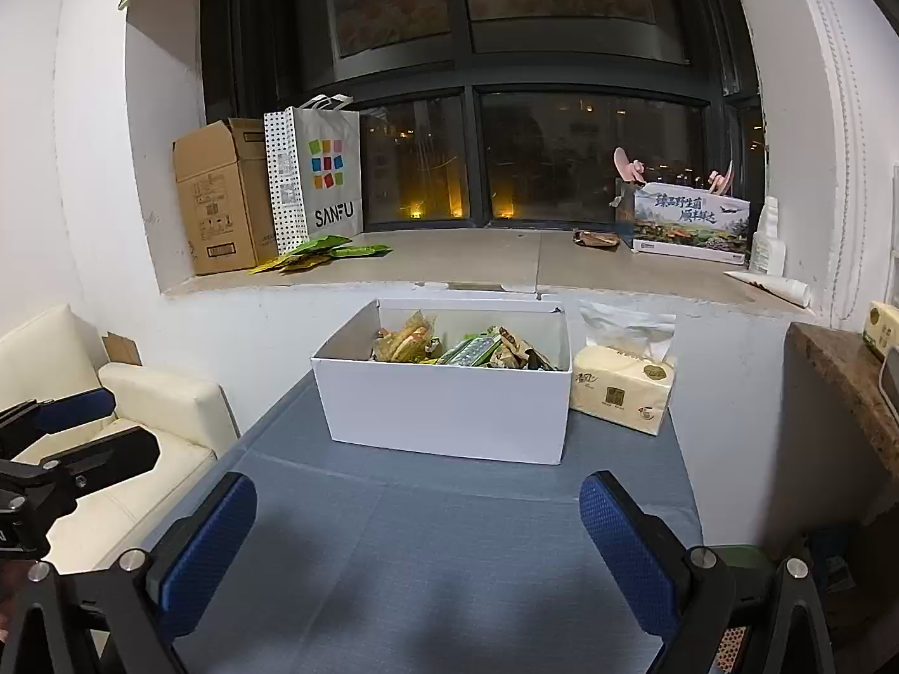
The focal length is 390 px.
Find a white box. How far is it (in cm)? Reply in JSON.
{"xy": [437, 410], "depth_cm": 41.2}
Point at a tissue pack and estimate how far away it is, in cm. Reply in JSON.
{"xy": [619, 387], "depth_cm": 42.2}
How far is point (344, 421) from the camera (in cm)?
46.1
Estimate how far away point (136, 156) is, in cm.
69.0
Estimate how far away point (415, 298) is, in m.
0.580
